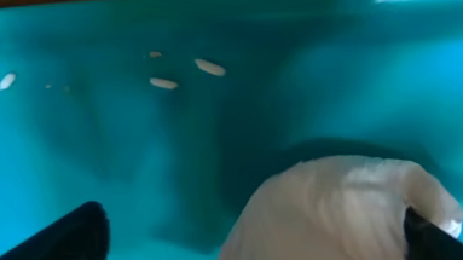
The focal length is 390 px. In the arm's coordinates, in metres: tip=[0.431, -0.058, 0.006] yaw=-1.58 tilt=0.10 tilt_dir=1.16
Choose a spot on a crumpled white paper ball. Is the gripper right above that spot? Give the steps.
Crumpled white paper ball: pixel (331, 230)
Spot straight below the gripper: (244, 223)
Offset right in the picture ≈ 0.020 m
Offset up in the picture ≈ 0.007 m
Picture right, in the arm's axes = (cos(yaw), sin(yaw)) = (cos(-1.58), sin(-1.58)) = (-0.009, -1.000)
Picture up, in the arm's axes = (-sin(yaw), cos(yaw)) = (1.000, -0.009)
Move = offset right * picture right + offset up * picture up = 0.020 * (-0.009, -1.000) + 0.007 * (1.000, -0.009) = (0.007, -0.020) m
Target = tip + move = (0.431, -0.058) + (0.007, -0.020) = (0.438, -0.078) m
Length of the move = sqrt(0.007^2 + (-0.020)^2) = 0.021 m
Lined up (within 0.02 m)? 0.021 >= 0.02, so no
